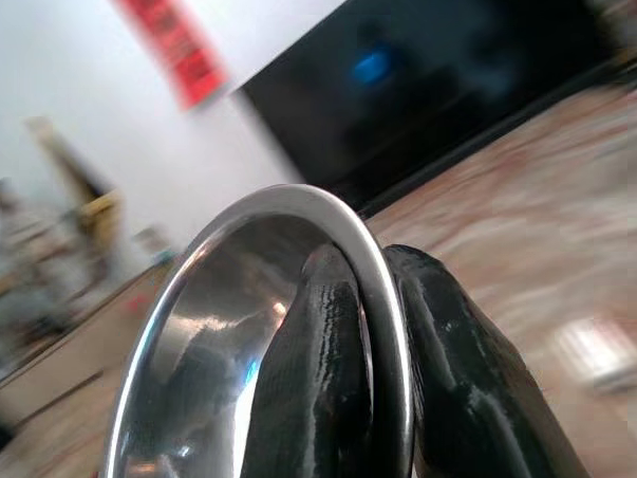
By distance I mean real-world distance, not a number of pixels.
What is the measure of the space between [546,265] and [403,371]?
386mm

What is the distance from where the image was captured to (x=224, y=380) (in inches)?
6.10

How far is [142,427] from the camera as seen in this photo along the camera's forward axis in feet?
0.470

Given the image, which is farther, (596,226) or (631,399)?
(596,226)

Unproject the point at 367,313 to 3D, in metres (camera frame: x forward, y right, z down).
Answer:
(0.076, 0.009, 0.013)

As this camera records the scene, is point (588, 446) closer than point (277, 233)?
No

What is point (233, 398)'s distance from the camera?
0.505 feet

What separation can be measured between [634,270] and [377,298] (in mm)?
335

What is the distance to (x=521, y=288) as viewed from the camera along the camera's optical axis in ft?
1.288

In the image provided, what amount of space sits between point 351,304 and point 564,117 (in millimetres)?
829

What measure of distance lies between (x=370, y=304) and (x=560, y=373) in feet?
0.869

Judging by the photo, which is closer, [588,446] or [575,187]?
[588,446]

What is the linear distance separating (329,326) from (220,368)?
0.103 meters

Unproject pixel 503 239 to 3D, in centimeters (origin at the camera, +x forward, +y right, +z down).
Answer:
(49.1, 21.5, 0.0)

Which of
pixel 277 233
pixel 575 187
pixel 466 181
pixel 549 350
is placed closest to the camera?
pixel 277 233

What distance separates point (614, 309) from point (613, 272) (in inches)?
1.89

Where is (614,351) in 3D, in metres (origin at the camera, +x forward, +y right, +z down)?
(0.267, 0.187, 0.071)

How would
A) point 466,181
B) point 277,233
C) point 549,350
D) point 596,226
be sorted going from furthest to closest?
point 466,181 → point 596,226 → point 549,350 → point 277,233

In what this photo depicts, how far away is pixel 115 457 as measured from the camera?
13.7 cm

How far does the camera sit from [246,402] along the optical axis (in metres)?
0.154

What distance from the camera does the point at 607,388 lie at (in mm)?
250

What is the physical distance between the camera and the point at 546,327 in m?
0.328

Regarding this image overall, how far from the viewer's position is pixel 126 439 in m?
0.140
